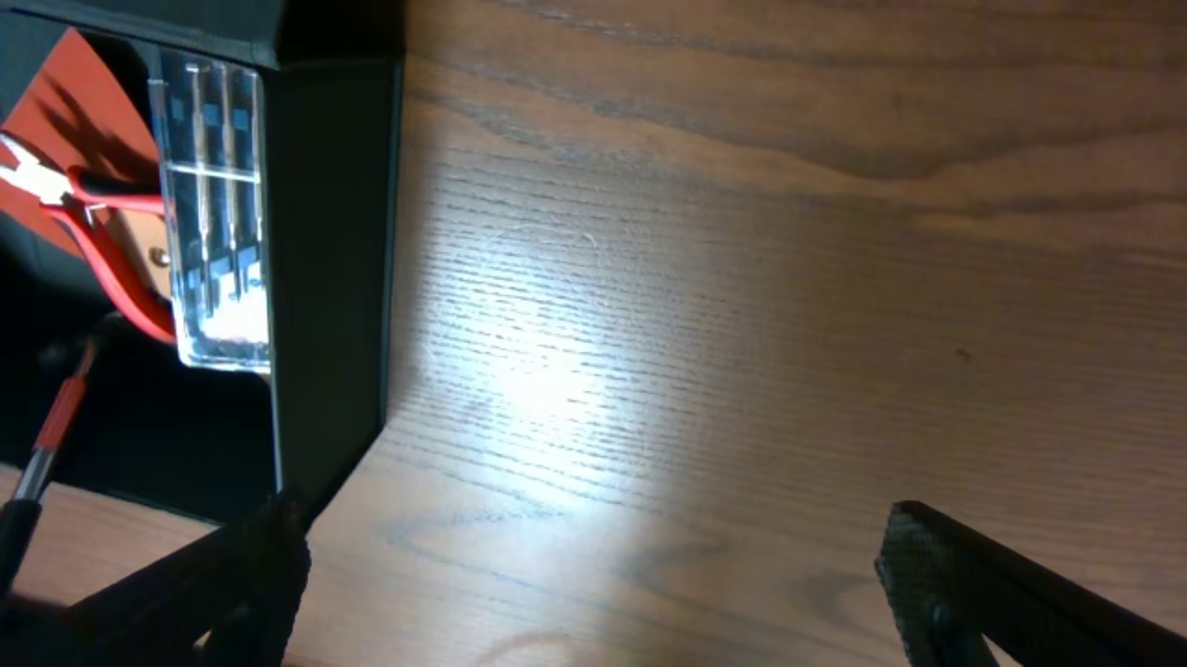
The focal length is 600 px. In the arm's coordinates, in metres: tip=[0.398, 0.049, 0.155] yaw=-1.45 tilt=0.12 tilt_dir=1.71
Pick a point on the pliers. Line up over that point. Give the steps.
Pliers: pixel (71, 191)
Spot straight below the gripper: (639, 247)
Offset right in the picture ≈ -0.221 m
Offset up in the picture ≈ 0.023 m
Picture right, in the arm's axes = (cos(yaw), sin(yaw)) = (cos(-1.45), sin(-1.45)) = (0.121, -0.993)
Picture up, in the arm's axes = (-sin(yaw), cos(yaw)) = (0.993, 0.121)
Move = offset right * picture right + offset up * picture up = -0.221 * (0.121, -0.993) + 0.023 * (0.993, 0.121) = (-0.004, 0.222) m
Target = tip + move = (0.398, 0.049) + (-0.004, 0.222) = (0.394, 0.271) m
Distance to move = sqrt((-0.004)^2 + 0.222^2) = 0.222 m
Lined up already (within 0.02 m)? 0.222 >= 0.02, so no
